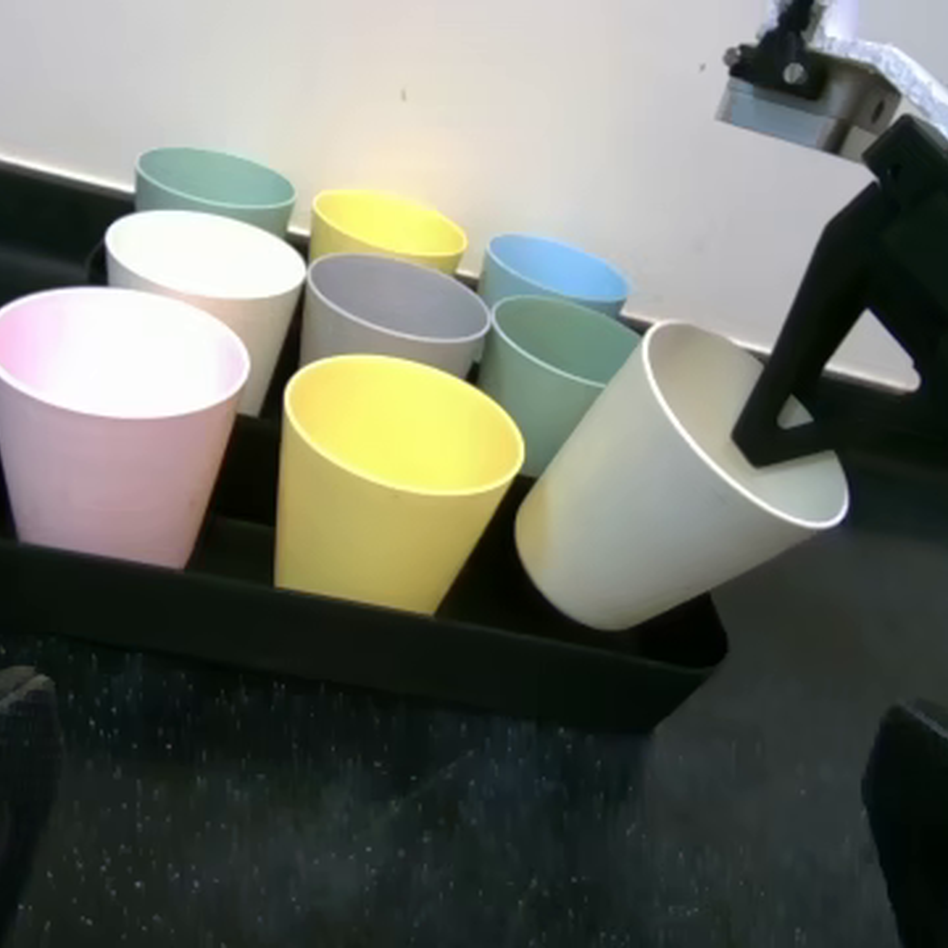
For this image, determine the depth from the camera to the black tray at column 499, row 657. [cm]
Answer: 29.8
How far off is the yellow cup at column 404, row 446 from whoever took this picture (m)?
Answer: 0.328
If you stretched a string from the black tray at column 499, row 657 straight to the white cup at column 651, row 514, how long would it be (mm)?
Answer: 75
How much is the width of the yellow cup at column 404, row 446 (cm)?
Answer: 7.0
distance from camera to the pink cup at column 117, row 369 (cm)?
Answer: 30.4
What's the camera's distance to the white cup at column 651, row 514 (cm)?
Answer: 26.9
